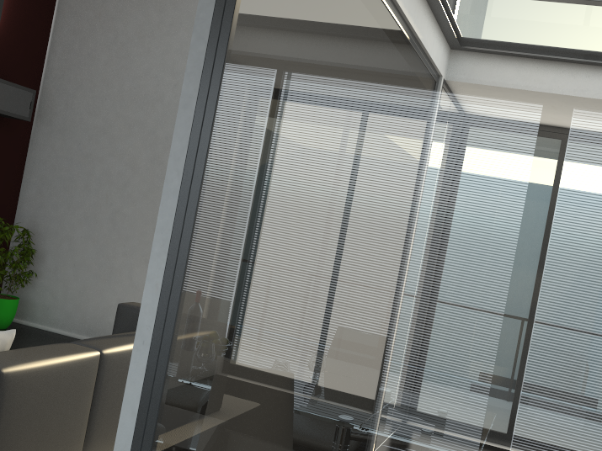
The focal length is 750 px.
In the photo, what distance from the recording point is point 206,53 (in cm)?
202

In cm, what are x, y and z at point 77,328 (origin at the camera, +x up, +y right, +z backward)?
(-101, -218, -744)

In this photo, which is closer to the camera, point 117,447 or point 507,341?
point 507,341

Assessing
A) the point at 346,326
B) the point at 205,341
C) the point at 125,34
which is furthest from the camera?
the point at 125,34

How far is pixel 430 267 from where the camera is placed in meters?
1.79

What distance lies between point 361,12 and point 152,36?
19.1ft

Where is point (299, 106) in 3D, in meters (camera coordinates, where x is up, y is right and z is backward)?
(0.31, 0.00, -1.93)

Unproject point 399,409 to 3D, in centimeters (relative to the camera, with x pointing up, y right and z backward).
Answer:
(-45, 24, -180)

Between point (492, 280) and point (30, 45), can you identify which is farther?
point (30, 45)

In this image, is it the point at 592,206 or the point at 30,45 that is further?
the point at 30,45

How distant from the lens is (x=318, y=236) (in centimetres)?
189

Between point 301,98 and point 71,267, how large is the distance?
6.07 metres

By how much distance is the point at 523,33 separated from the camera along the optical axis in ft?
5.73

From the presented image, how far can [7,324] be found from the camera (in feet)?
23.7

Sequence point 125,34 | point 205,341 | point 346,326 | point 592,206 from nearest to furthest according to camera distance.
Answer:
point 592,206, point 346,326, point 205,341, point 125,34

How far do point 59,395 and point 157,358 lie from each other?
6.50 feet

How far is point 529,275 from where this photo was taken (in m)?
1.71

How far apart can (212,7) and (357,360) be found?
1.01 meters

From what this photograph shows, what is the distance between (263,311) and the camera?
1.93 metres

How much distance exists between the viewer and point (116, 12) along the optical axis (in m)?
7.49

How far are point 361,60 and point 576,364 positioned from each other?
90cm

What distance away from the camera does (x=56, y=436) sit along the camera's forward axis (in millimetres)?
3804

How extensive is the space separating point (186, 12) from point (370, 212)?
19.3 feet
